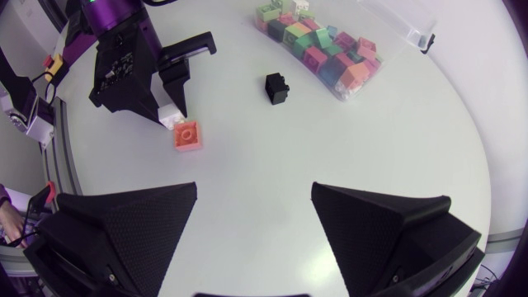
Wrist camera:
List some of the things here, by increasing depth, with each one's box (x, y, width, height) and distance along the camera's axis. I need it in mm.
1. pink toy brick: [357, 37, 19, 23]; 162 mm
2. pink toy brick: [333, 32, 23, 21]; 182 mm
3. clear plastic container: [256, 0, 180, 101]; 183 mm
4. green toy brick: [299, 10, 16, 12]; 202 mm
5. pink toy brick: [335, 53, 20, 15]; 205 mm
6. pink toy brick: [340, 62, 30, 27]; 208 mm
7. pink toy brick: [302, 18, 18, 13]; 209 mm
8. green toy brick: [314, 28, 18, 21]; 211 mm
9. green toy brick: [323, 45, 20, 12]; 212 mm
10. pink toy brick: [174, 121, 28, 31]; 230 mm
11. black toy brick: [266, 73, 24, 32]; 236 mm
12. pink toy brick: [277, 12, 19, 14]; 237 mm
13. green toy brick: [283, 26, 23, 22]; 254 mm
14. green toy brick: [292, 34, 22, 25]; 254 mm
15. pink toy brick: [303, 46, 25, 27]; 257 mm
16. green toy brick: [257, 4, 24, 18]; 264 mm
17. black toy brick: [267, 20, 20, 22]; 279 mm
18. pink toy brick: [256, 17, 12, 17]; 300 mm

